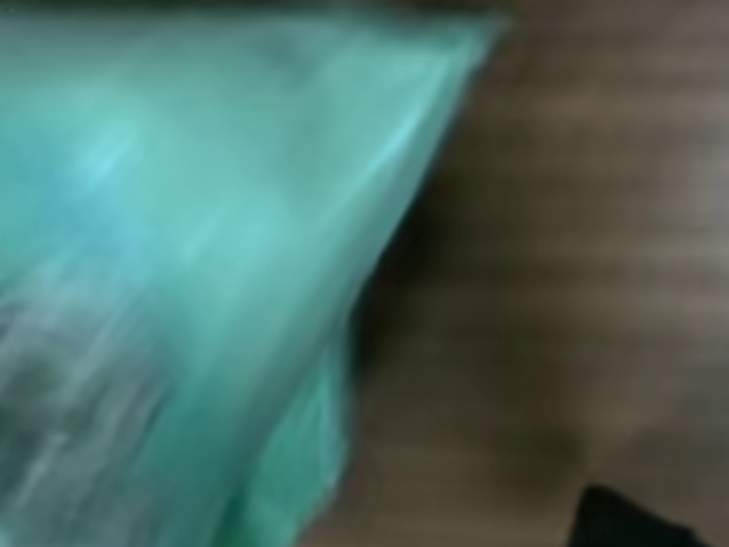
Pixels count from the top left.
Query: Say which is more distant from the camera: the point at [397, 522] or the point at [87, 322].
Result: The point at [397, 522].
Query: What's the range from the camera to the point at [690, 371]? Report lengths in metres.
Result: Around 0.092 m.
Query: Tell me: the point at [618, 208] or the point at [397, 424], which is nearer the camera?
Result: The point at [618, 208].
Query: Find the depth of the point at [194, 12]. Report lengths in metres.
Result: Around 0.065 m.
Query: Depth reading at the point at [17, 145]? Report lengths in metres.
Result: Around 0.071 m.
